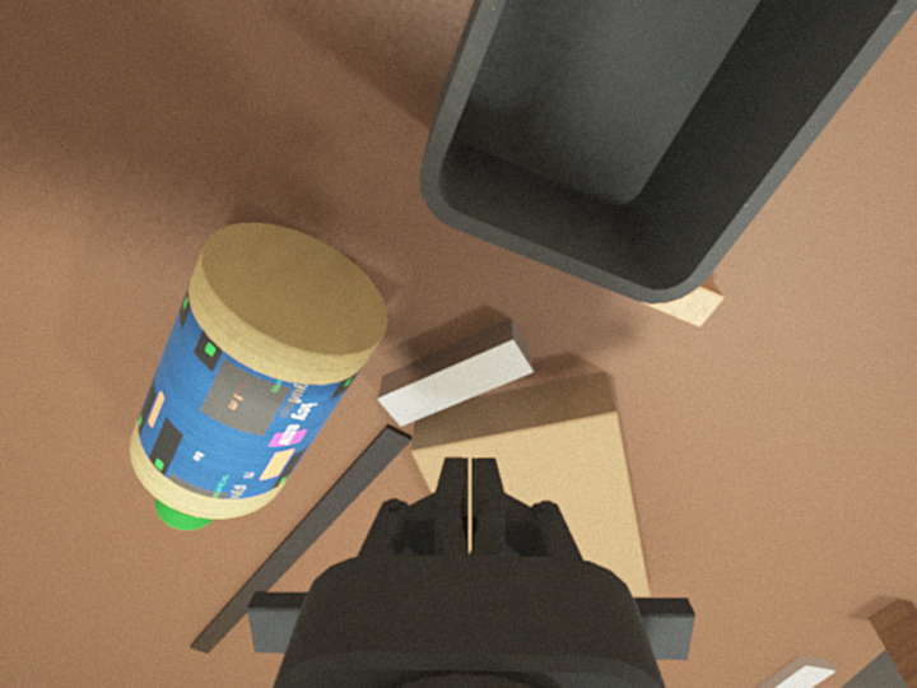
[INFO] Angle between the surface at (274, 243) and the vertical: 0°
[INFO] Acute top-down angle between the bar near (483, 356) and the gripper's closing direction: 29°
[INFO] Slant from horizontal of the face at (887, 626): 90°
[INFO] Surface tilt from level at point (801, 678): 1°
